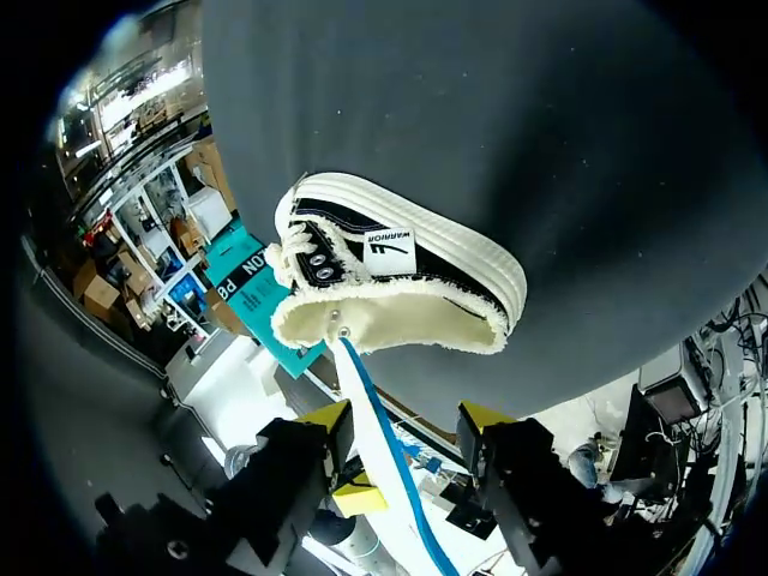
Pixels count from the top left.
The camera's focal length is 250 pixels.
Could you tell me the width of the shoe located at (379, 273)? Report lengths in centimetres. About 11.7 centimetres.
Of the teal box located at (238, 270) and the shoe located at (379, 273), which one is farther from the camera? The teal box sits farther back.
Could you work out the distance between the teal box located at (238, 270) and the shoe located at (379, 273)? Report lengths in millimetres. ~452 millimetres
